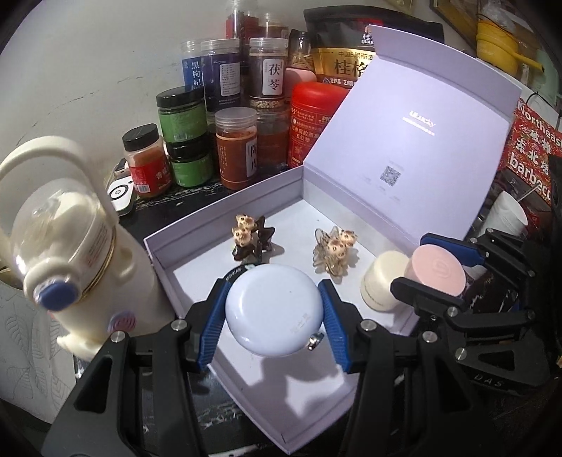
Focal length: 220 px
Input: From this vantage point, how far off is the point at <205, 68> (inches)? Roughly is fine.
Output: 10 in.
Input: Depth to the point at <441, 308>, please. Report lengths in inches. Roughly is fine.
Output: 4 in.
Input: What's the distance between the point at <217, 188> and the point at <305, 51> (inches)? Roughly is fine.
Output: 12 in.
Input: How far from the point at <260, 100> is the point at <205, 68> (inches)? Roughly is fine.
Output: 4 in.
